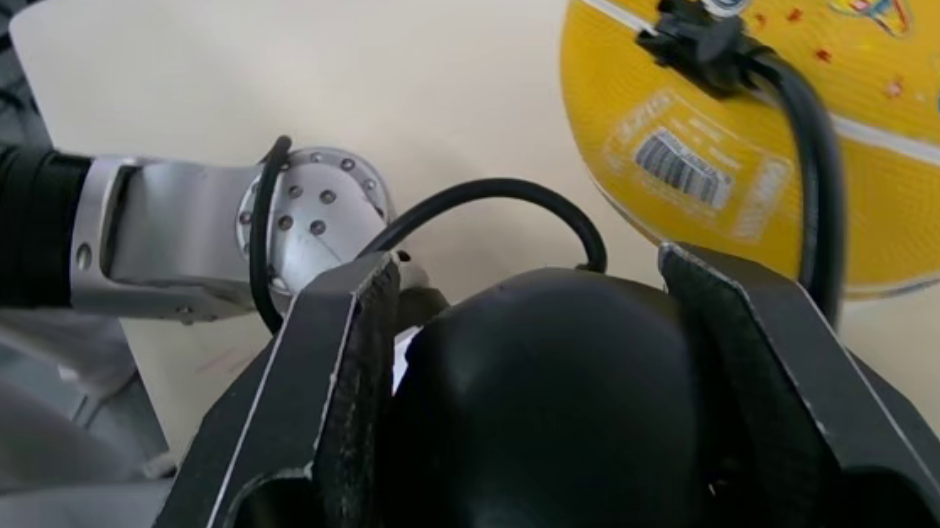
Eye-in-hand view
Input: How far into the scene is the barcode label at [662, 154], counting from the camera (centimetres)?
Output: 21.1 cm
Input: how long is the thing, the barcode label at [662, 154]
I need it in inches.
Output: 1.3 in
